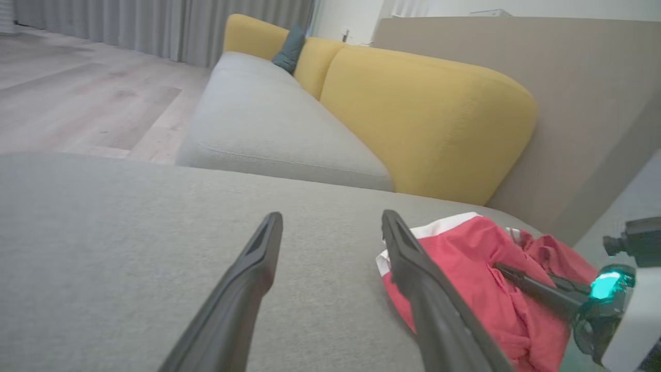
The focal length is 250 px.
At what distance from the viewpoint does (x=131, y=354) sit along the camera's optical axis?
6.07 inches

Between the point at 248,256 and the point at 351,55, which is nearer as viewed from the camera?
the point at 248,256

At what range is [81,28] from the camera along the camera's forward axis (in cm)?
256.5

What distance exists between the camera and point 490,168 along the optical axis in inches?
28.52

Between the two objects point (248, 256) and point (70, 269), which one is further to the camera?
point (70, 269)

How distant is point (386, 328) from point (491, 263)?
0.146 meters

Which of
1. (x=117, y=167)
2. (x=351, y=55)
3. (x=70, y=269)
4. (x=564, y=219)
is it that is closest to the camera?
(x=70, y=269)

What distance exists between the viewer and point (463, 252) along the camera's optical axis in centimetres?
27.3

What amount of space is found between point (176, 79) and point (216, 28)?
48.69 inches

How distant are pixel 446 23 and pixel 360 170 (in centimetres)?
93.8

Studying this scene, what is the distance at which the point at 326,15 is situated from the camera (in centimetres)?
264.9

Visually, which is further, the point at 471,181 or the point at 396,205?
the point at 471,181

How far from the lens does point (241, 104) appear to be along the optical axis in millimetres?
778

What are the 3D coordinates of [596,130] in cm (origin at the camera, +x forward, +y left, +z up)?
(59.9, -66.9, 16.8)

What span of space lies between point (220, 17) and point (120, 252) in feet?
12.039

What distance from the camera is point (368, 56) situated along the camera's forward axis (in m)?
1.107

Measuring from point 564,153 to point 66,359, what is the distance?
974mm

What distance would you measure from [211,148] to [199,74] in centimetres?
274.9

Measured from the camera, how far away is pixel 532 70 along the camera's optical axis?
0.758 metres

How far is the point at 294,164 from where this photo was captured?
23.60 inches

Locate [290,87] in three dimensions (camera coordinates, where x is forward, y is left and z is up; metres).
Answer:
(1.373, 0.217, 0.601)

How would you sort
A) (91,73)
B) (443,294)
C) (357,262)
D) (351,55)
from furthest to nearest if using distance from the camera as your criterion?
(91,73), (351,55), (357,262), (443,294)

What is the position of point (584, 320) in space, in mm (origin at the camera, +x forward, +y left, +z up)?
(219, -234, -114)
